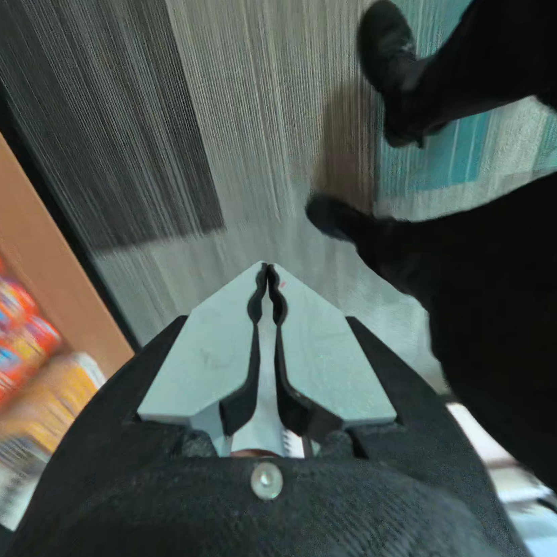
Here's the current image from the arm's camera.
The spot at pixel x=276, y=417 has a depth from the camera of 129 cm.
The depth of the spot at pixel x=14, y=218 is 70 cm.
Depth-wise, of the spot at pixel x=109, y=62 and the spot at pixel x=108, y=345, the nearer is the spot at pixel x=109, y=62.
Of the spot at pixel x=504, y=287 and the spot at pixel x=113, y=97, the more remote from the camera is the spot at pixel x=113, y=97.
